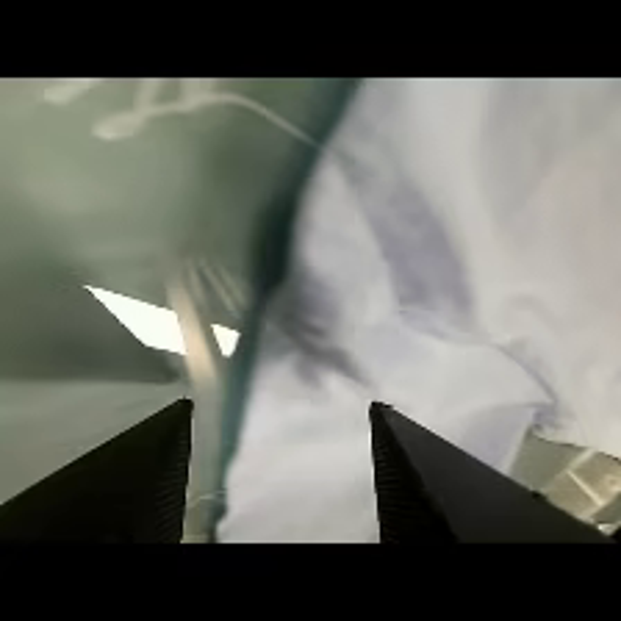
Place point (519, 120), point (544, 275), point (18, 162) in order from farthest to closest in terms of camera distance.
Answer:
point (544, 275), point (519, 120), point (18, 162)

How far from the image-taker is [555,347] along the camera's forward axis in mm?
294

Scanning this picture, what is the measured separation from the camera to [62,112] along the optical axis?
0.119 m

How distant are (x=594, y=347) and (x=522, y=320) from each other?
7.7cm

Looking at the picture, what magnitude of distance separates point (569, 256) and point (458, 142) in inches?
3.74

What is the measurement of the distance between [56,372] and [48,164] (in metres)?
0.057

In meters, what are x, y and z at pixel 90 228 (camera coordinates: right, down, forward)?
(-0.041, -0.019, 0.138)

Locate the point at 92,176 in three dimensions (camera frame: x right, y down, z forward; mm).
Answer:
(-38, -28, 130)

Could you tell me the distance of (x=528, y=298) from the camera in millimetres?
252

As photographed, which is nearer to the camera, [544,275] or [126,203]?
[126,203]

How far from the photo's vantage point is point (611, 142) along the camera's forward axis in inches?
8.23

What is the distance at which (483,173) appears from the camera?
0.620ft

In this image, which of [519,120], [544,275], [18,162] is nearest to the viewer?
[18,162]

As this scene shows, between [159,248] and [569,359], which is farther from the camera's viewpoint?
[569,359]

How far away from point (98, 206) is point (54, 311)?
28 millimetres

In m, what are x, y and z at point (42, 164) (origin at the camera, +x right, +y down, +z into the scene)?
(-0.046, -0.029, 0.124)

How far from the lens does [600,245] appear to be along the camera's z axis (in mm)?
251

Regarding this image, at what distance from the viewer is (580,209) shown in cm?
22.7

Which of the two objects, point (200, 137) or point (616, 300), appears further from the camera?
point (616, 300)

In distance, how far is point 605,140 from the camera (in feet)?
0.679

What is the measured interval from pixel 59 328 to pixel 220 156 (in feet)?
0.176

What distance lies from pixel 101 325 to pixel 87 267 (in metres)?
0.018

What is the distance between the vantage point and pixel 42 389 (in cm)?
16.3
